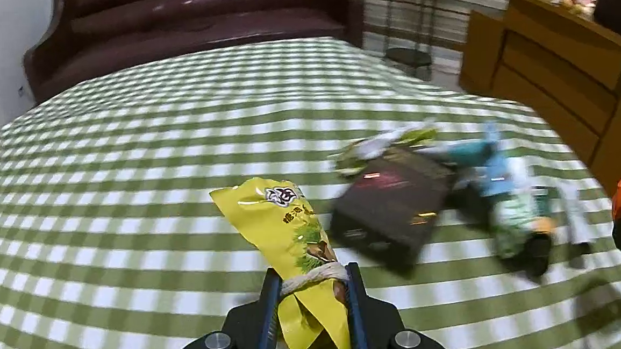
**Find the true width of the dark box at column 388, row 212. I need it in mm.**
56

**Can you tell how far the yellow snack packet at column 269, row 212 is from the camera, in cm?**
12.8

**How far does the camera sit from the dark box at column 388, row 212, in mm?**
184

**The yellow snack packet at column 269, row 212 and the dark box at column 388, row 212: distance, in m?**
0.082

